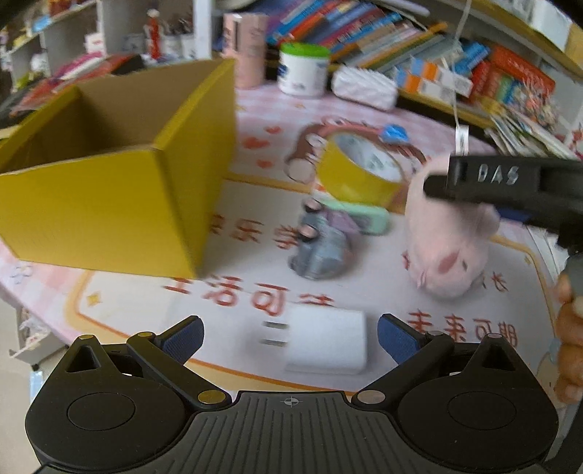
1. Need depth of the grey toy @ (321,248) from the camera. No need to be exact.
19 centimeters
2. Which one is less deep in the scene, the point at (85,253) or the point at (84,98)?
the point at (85,253)
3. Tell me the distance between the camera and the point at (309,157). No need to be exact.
33 centimeters
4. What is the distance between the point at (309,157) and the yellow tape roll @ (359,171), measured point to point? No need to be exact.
11 centimeters
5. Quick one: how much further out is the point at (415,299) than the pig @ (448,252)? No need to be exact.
5 centimeters
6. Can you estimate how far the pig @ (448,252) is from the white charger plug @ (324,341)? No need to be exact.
10 centimeters
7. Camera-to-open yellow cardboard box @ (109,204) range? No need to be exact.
14 centimeters
